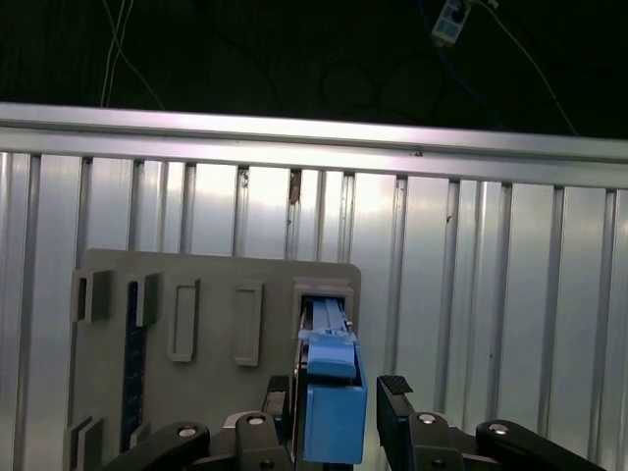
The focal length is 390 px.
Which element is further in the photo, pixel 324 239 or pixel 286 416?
pixel 324 239

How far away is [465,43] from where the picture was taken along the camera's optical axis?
43.69 inches

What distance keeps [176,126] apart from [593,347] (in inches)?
14.17

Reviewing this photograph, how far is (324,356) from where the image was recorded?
13.1 centimetres

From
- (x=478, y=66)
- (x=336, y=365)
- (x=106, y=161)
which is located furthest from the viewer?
(x=478, y=66)

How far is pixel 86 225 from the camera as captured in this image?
0.30 metres

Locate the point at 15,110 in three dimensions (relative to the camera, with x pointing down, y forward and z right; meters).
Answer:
(-0.099, 0.293, -0.226)

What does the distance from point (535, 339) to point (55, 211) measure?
0.38 m

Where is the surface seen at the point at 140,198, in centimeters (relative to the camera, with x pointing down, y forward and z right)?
(-3.2, 29.7, -13.1)

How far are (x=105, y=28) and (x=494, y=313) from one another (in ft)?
4.29

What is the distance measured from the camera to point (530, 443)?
9.8 centimetres

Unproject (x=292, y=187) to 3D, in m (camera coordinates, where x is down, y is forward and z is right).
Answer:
(-0.040, 0.298, -0.014)

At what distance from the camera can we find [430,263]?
0.29m

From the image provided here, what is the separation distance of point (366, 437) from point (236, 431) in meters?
0.22

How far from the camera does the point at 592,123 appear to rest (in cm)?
111.8

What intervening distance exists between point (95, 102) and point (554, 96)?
1339 millimetres

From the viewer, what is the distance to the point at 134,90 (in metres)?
1.13

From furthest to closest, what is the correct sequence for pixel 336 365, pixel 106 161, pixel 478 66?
pixel 478 66 → pixel 106 161 → pixel 336 365

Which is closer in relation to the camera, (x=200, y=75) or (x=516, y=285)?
(x=516, y=285)

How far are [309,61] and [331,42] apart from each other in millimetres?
82

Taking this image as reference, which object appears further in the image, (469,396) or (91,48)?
(91,48)

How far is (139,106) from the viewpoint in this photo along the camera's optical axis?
113.4 cm

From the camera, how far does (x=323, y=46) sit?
1.11 meters
